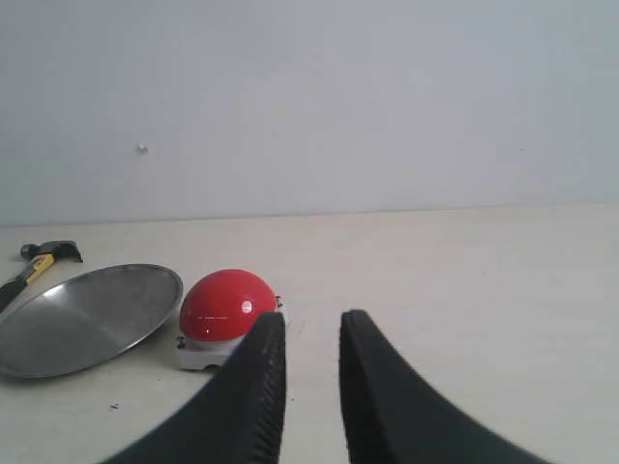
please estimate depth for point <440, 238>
Somewhere near 0.607m.
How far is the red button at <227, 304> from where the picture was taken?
The red button at <227, 304> sits about 0.416m away.
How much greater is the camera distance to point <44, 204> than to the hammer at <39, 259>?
Roughly 0.146m.
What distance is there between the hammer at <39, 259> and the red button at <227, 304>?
They're about 0.408m apart.
